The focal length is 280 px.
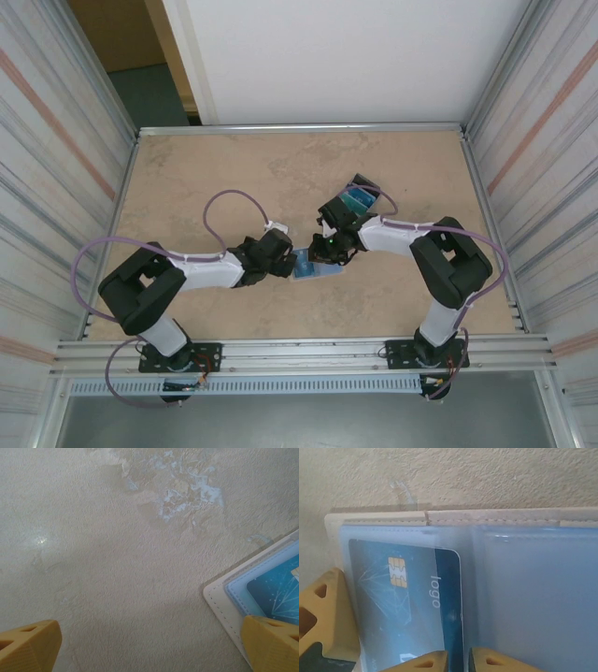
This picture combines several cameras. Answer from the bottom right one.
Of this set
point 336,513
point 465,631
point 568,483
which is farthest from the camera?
point 336,513

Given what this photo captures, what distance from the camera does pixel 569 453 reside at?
68 millimetres

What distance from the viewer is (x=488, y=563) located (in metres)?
0.087

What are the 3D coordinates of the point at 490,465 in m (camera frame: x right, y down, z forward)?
(0.012, -0.027, 0.080)

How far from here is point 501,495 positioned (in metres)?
0.081

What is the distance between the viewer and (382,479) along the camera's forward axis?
10.4cm

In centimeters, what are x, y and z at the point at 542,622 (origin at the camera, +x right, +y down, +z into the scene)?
(2.9, 1.9, 8.3)

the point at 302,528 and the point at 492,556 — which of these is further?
the point at 302,528

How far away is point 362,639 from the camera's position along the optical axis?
0.130 m

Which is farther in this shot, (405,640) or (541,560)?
(405,640)

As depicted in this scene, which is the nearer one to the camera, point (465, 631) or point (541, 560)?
point (541, 560)

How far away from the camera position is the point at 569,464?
0.224 feet

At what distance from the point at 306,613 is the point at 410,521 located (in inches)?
2.12

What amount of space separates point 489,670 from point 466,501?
5.1 centimetres

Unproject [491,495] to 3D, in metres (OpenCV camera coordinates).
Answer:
(0.013, -0.019, 0.082)

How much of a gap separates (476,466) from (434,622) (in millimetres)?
57

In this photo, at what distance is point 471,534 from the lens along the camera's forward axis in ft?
0.288

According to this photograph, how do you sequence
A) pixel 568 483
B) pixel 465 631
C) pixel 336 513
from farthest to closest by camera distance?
pixel 336 513, pixel 465 631, pixel 568 483

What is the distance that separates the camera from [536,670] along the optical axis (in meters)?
0.073

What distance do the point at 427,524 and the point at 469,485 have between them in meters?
0.021

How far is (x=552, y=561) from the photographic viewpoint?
7.6cm

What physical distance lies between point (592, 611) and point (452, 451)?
0.205 ft

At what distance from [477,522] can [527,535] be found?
1.7cm
